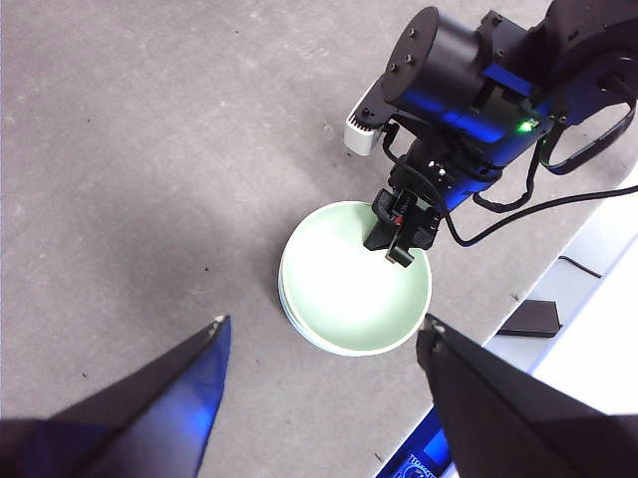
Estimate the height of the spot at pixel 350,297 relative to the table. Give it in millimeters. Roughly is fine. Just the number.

23

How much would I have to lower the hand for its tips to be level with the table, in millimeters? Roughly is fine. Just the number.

322

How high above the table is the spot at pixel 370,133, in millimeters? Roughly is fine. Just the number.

171

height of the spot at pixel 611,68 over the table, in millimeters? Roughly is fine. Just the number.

282

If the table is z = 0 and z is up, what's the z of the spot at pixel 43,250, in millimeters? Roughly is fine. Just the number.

0

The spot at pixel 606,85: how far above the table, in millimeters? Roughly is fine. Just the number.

270

